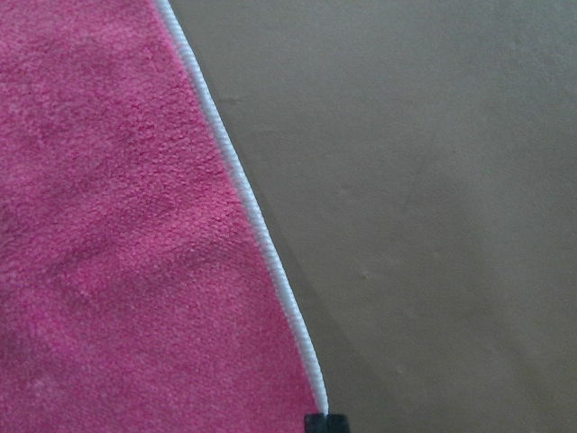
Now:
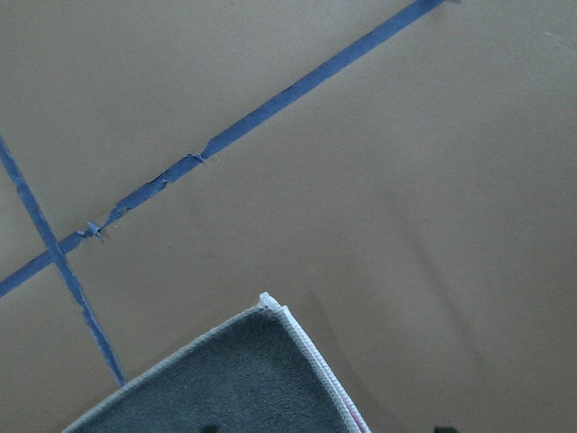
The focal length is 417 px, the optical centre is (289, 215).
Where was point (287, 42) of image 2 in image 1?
out of view
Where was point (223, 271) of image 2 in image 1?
out of view
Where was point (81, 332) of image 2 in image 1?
out of view
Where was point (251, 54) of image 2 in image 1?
out of view
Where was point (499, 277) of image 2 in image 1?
out of view
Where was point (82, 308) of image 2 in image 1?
out of view
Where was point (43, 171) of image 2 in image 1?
out of view
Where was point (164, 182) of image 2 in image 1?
out of view
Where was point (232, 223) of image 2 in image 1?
out of view
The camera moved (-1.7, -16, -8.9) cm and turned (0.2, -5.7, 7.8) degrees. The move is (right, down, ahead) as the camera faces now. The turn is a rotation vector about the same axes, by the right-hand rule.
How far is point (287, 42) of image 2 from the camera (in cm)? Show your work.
Match in image 1: out of view, so can't triangulate
Depth ≈ 27.2 cm
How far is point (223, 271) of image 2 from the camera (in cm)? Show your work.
Match in image 1: out of view, so can't triangulate
Depth ≈ 28.1 cm
